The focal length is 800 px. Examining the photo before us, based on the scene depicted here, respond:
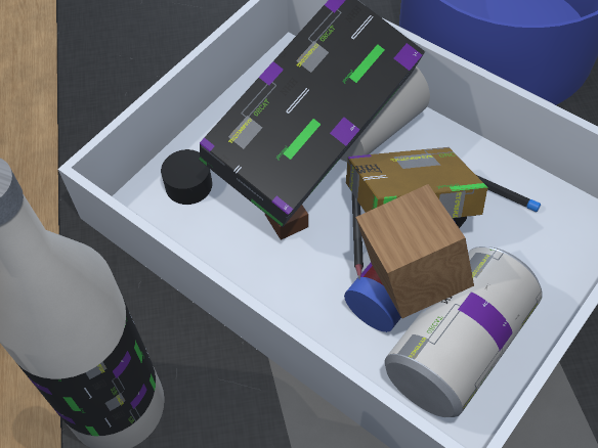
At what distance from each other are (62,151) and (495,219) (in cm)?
40.4

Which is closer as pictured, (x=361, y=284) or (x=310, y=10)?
(x=361, y=284)

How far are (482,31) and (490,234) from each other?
173mm

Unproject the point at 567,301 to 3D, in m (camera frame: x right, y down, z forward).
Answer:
(0.218, 0.063, 0.658)

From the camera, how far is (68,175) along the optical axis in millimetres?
645

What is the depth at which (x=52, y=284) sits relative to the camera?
1.381 feet

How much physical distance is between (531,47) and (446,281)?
0.239 metres

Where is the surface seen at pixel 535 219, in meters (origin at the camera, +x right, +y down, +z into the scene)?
(0.204, -0.004, 0.700)

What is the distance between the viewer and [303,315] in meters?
0.654

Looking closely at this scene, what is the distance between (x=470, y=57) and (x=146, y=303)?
0.355m

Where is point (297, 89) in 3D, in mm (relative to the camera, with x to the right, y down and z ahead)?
(-1, -107, 636)

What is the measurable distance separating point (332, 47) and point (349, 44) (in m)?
0.015

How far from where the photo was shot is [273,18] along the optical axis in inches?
31.10

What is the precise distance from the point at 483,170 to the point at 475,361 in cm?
22.0

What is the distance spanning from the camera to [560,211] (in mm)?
704

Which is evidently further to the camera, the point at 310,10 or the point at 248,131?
the point at 310,10

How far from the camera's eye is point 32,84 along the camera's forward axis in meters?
1.634

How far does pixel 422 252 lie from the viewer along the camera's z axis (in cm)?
55.2

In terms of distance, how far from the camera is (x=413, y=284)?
1.862 feet

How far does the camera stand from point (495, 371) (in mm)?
626
